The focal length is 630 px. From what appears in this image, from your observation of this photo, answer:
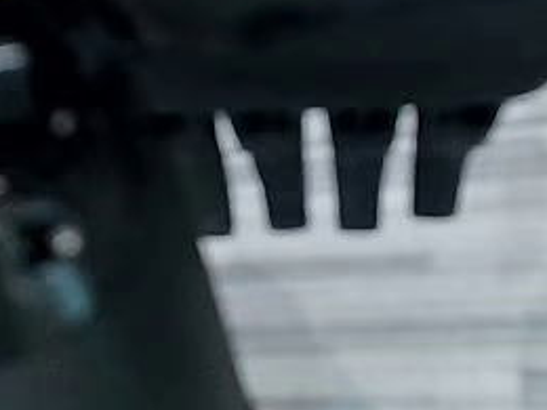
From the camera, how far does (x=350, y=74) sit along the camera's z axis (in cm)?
6.7

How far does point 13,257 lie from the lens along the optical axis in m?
0.07

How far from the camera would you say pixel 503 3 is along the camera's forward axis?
0.06 meters

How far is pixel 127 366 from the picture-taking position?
8.4 cm

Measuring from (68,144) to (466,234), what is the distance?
0.61 m

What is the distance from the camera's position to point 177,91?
0.07 meters

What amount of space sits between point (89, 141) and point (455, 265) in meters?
0.60

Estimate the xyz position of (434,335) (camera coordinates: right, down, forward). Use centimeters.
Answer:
(16.2, 13.1, 61.8)

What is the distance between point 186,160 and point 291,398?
58.5cm

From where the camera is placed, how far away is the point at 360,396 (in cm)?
62.2

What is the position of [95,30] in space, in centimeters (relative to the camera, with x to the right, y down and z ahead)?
(-1.7, -1.7, 6.6)

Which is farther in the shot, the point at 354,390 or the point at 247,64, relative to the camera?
the point at 354,390

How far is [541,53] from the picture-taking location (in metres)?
0.06

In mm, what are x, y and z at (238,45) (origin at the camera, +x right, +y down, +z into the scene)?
(-3, -16, 64)

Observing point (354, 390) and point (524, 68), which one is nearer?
point (524, 68)

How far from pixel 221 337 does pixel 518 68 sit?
6.4 centimetres

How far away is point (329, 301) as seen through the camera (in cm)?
67.1

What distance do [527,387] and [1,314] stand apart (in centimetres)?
58.5

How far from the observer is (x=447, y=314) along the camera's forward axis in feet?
2.04
